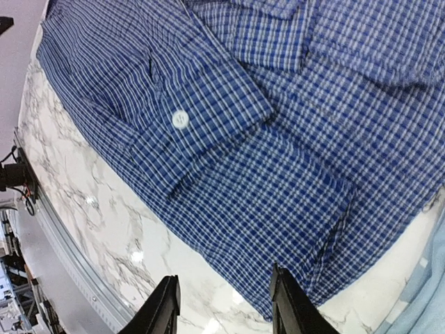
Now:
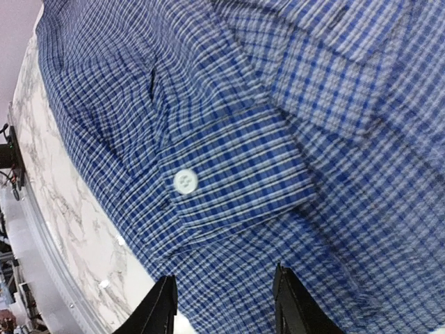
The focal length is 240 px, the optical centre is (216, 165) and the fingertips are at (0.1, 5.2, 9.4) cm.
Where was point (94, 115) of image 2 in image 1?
[106, 97]
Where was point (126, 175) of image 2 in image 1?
[134, 131]
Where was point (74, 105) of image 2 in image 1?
[88, 95]
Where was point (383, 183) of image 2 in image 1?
[323, 93]
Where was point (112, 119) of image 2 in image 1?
[121, 97]
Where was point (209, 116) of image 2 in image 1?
[193, 72]
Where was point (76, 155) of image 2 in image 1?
[92, 132]
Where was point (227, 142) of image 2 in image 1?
[206, 84]
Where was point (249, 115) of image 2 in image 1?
[220, 65]
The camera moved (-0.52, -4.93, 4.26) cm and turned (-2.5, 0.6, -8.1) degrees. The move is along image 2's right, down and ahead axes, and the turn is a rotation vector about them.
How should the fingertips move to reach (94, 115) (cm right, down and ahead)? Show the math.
Same point in image 1: (106, 97)
Lens distortion: too large to triangulate
Depth by eye: about 16.2 cm
Right of the camera: about -9.2 cm
Down from the camera: about -3.8 cm
From the fingertips = (right, down, depth) - fingertips = (-9.2, -3.8, 16.2) - (0.1, 5.2, 9.4) = (-9.3, -9.0, 6.8) cm
Between the fingers? no
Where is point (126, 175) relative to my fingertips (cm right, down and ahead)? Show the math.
Same point in image 1: (134, 131)
Lens distortion: small
With the camera's turn undone = (134, 131) rotated by (2.5, -0.6, 8.1) degrees = (137, 109)
Disparity in y = 109 - 175 = -66 px
Pixels from centre = 109 - 165 = -56 px
Depth = (focal length * move down - pixels from centre * move ahead) / disparity = (240 * (-4.93) - (-56) * 4.26) / (-66) = (-1183.2 - (-238.56)) / (-66) = -944.64 / (-66) = 14.3 cm
Right of the camera: about -5.7 cm
Down from the camera: about 0.6 cm
From the fingertips = (right, down, depth) - fingertips = (-5.7, 0.6, 14.3) - (0.1, 5.2, 9.4) = (-5.8, -4.6, 4.9) cm
Between the fingers? no
